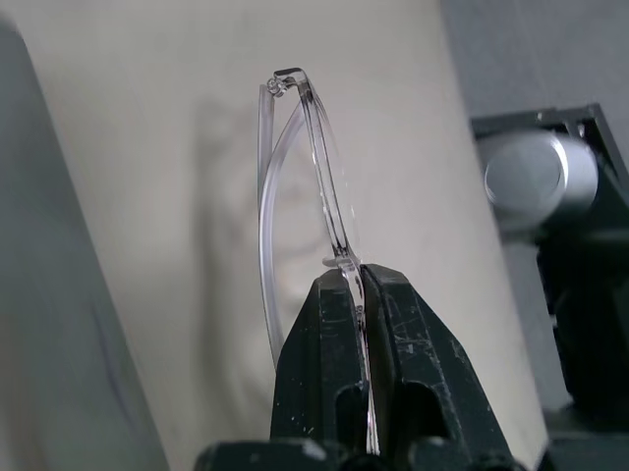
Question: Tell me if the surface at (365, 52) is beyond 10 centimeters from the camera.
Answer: yep

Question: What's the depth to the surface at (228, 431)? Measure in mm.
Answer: 139

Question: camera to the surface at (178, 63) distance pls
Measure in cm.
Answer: 16.1

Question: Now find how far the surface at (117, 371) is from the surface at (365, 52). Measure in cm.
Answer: 17.0

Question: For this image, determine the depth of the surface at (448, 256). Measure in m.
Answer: 0.171

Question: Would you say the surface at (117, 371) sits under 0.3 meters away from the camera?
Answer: yep

